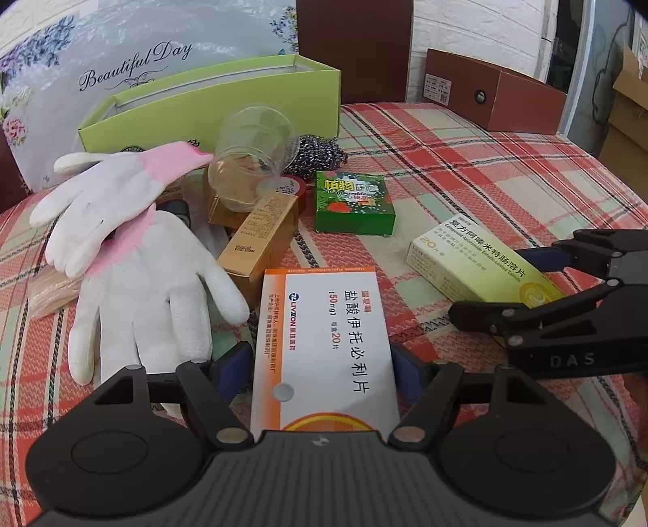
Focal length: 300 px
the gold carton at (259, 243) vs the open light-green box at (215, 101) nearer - the gold carton
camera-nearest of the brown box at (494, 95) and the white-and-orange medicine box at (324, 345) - the white-and-orange medicine box
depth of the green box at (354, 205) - 8.7 inches
